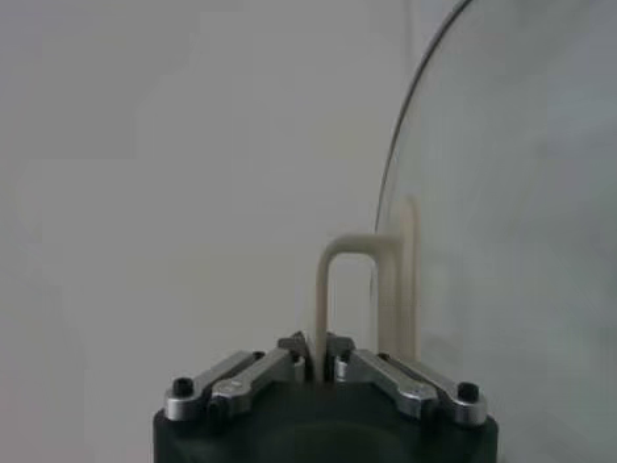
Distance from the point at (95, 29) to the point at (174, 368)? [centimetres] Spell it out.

forty-two centimetres

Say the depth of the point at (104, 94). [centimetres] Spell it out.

fifty centimetres

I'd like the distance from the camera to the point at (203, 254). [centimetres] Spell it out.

fifty-three centimetres

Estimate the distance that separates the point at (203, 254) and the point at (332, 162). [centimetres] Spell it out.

twenty centimetres

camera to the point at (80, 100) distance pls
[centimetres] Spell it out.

fifty centimetres

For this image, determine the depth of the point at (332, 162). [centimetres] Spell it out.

fifty-four centimetres

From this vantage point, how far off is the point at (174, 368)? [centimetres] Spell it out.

fifty-three centimetres

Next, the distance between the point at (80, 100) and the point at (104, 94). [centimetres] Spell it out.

three centimetres

